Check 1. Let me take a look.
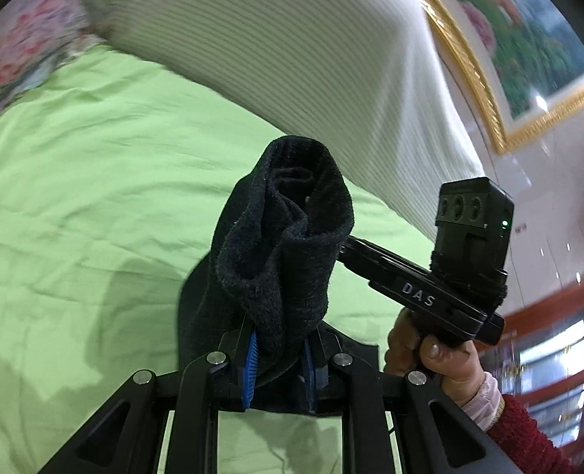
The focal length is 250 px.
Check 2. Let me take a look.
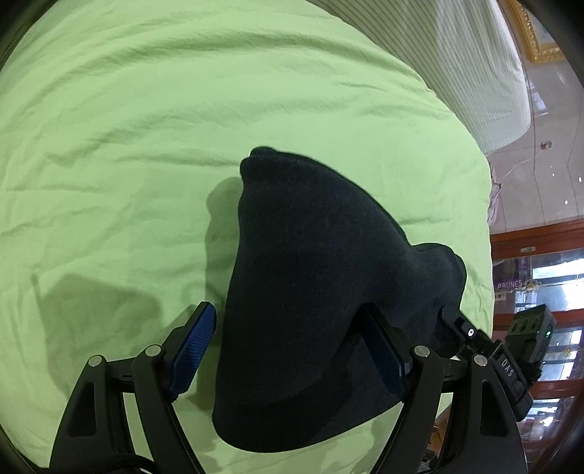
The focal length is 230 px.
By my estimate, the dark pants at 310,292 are 103 millimetres from the camera.
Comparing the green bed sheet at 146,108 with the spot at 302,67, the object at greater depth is the spot at 302,67.
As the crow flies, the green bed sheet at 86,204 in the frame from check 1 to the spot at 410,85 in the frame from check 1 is 548 millimetres.
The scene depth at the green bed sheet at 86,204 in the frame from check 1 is 202 millimetres.
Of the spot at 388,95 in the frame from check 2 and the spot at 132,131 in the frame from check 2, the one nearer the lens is the spot at 132,131 in the frame from check 2.
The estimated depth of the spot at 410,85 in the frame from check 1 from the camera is 365 millimetres.
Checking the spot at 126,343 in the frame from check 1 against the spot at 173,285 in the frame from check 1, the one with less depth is the spot at 126,343 in the frame from check 1.
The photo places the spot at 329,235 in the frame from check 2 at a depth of 105 millimetres.
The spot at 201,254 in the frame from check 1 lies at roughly 282 millimetres from the camera.
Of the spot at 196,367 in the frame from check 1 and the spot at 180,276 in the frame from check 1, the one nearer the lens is the spot at 196,367 in the frame from check 1.
